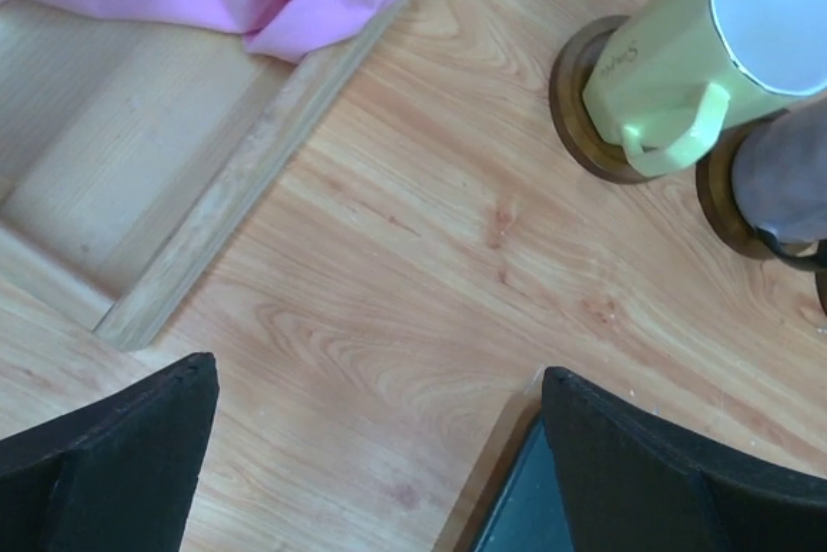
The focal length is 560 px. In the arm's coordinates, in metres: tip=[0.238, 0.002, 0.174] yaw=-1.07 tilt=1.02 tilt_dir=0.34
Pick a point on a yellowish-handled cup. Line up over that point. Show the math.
Yellowish-handled cup: at (692, 73)
Spot straight below the gripper: (302, 372)
Gap right in the image ≈ 0.164 m
Gap up in the image ≈ 0.144 m
Image right, in the arm's axes = (cos(yaw), sin(yaw)) = (cos(-1.07), sin(-1.07)) = (0.480, -0.877)
Image up, in the arm's axes = (-sin(yaw), cos(yaw)) = (0.877, 0.480)
Move = gap right × image right + gap up × image up = 0.164 × (0.480, -0.877) + 0.144 × (0.877, 0.480) = (0.205, -0.075) m
Goal = tip + move = (0.238, 0.002) + (0.205, -0.075) = (0.443, -0.073) m
Length of the move = √(0.205² + (-0.075)²) = 0.218 m
Lined up to begin with (within 0.02 m)? 0.218 ≥ 0.02, so no
